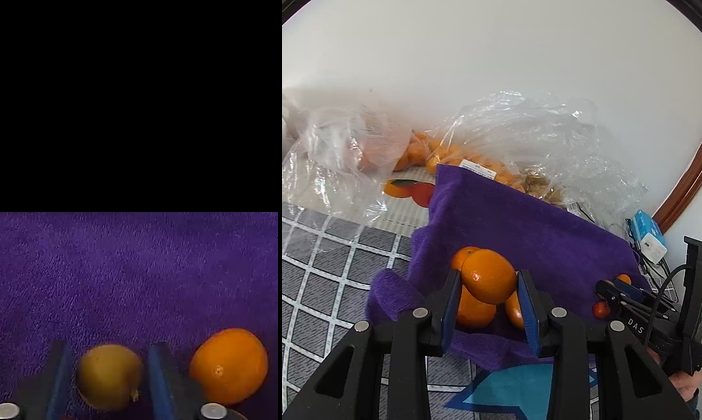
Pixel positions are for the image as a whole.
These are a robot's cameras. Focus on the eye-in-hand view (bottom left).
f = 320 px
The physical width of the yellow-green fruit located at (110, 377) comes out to 2.3 centimeters.
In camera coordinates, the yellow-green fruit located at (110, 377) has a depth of 10.4 centimeters.
